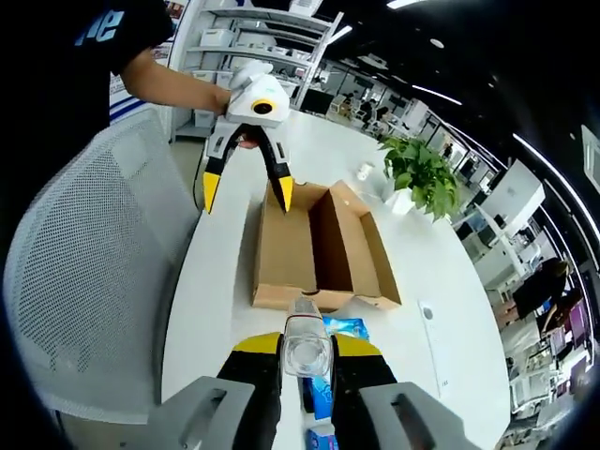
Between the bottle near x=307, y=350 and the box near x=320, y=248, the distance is 35.4 centimeters.
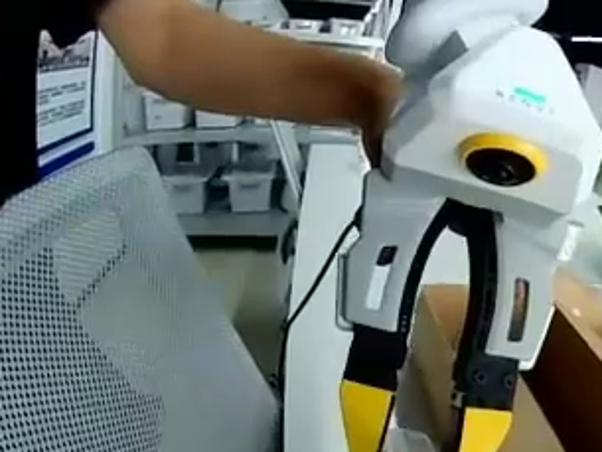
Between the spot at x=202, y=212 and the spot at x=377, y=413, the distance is 254.9 centimeters.
